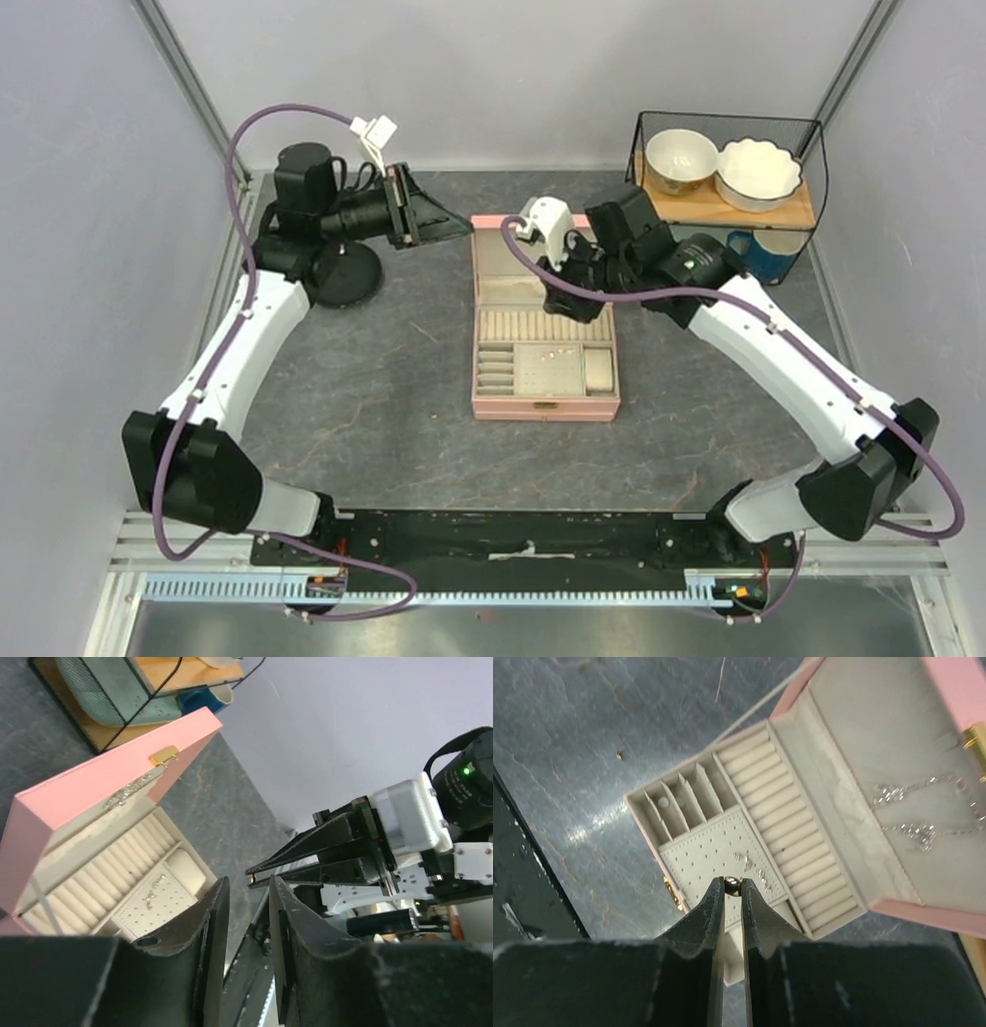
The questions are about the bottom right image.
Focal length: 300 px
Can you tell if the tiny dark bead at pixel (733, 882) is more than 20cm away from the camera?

No

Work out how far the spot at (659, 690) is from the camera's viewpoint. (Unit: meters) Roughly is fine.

0.38m

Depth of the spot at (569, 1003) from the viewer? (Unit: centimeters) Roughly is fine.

3cm

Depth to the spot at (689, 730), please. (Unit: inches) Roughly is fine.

15in

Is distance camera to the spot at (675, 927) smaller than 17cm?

Yes

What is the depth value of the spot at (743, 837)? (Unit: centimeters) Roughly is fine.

32cm

